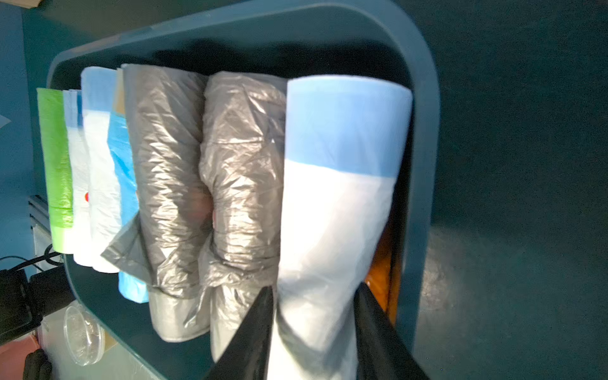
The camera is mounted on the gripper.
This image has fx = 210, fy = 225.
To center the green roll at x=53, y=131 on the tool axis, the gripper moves 0.23 meters left and 0.04 meters up.
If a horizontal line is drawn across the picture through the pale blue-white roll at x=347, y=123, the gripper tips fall below it.
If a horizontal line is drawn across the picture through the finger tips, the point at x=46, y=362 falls below it.
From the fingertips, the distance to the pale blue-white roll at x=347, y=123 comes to 0.07 meters.
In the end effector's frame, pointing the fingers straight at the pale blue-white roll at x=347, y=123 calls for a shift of 0.01 meters right and 0.07 meters up.
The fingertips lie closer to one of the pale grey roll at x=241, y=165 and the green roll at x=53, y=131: the pale grey roll.
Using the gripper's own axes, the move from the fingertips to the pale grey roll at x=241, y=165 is 0.03 meters left, 0.05 meters up and 0.03 meters forward.
